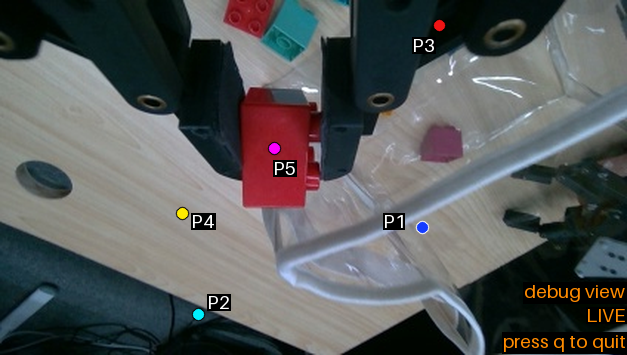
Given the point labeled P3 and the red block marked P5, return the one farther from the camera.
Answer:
Looks like the red block marked P5.
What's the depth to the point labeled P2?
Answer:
The camera is 60.8 in from the point labeled P2.
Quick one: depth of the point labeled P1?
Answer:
It's roughly 16.9 in from the lens.
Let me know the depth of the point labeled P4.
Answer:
Roughly 14.8 in from the viewpoint.
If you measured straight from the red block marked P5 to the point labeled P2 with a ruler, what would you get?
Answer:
Estimated: 66.4 in.
